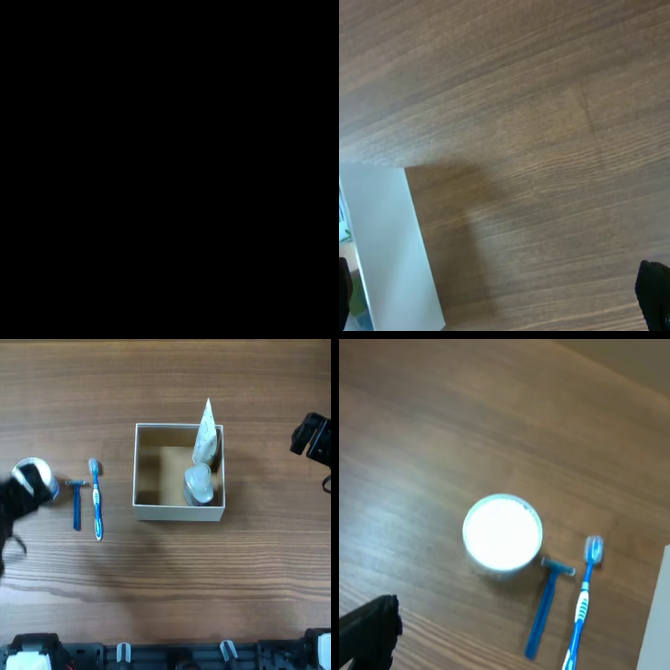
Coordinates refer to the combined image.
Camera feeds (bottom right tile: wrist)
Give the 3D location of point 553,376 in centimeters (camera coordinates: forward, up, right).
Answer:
(51.0, 22.2, 8.6)

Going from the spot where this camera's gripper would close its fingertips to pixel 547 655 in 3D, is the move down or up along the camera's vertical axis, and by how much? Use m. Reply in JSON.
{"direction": "down", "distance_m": 0.140}

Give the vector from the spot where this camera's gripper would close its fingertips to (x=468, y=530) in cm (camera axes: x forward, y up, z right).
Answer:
(20.9, 0.8, -4.6)

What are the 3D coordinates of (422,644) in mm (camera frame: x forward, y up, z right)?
(332, -150, -87)

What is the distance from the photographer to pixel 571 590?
36.8 centimetres

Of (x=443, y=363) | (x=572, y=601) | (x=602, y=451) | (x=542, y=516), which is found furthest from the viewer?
(x=443, y=363)

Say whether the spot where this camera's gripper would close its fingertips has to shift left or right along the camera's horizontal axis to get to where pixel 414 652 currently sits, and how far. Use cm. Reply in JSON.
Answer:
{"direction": "left", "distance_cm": 10.6}

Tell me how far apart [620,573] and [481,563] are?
20.0 cm

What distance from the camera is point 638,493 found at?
43.4cm

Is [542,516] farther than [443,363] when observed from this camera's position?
No

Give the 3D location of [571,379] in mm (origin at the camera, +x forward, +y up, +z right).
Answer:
(512, 219, 117)

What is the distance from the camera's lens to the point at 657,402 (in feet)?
1.689

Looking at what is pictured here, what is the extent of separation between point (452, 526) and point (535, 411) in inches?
8.98

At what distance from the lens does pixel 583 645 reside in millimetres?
343

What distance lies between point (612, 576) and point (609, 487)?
0.133 meters

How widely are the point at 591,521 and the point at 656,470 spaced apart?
15.4cm

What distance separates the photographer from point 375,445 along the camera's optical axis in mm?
421

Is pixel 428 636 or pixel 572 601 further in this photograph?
pixel 572 601

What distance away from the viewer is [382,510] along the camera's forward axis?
387mm

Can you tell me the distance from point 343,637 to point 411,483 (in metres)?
0.343

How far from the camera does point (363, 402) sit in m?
0.446

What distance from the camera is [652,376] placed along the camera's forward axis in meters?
0.508

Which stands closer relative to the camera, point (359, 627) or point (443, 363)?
point (359, 627)

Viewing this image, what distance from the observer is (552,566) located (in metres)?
0.366

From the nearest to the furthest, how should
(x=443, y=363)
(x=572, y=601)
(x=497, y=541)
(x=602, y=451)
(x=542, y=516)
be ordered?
1. (x=497, y=541)
2. (x=572, y=601)
3. (x=542, y=516)
4. (x=602, y=451)
5. (x=443, y=363)

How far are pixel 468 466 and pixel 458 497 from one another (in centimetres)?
4.9

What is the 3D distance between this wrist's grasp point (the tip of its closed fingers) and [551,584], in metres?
0.280
